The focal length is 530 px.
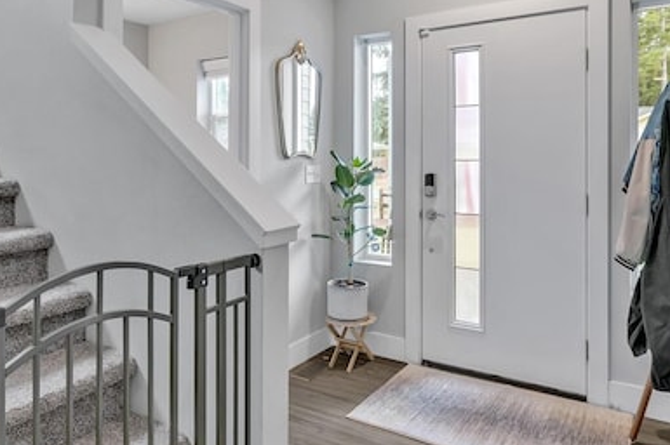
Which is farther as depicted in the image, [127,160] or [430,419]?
[430,419]

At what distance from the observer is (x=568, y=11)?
2.72 meters

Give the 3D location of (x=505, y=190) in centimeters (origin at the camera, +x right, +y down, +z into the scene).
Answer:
(96, -19, 299)

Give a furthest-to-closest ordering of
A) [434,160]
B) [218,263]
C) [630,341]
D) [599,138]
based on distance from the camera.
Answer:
[434,160], [599,138], [630,341], [218,263]

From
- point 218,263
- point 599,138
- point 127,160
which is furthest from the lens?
point 599,138

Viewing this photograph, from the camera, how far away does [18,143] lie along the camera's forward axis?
2213 mm

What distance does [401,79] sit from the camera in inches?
129

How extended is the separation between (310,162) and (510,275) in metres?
1.37

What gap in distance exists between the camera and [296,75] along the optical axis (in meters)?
3.16

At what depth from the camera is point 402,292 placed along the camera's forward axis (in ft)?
11.2

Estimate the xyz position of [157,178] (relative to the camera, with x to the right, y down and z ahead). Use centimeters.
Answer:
(-59, -15, 176)

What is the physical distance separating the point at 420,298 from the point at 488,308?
409 mm

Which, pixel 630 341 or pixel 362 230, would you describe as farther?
pixel 362 230

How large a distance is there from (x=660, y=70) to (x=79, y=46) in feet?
8.90

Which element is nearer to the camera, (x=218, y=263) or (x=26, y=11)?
(x=218, y=263)

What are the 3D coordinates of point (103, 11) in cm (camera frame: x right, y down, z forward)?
(-95, -87, 207)

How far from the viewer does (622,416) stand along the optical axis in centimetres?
274

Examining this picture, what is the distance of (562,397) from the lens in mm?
2926

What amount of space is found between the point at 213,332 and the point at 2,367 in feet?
2.45

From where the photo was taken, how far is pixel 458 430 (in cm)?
257

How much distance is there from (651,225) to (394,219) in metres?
1.52

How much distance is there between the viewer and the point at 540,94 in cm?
285

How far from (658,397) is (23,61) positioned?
3282 millimetres
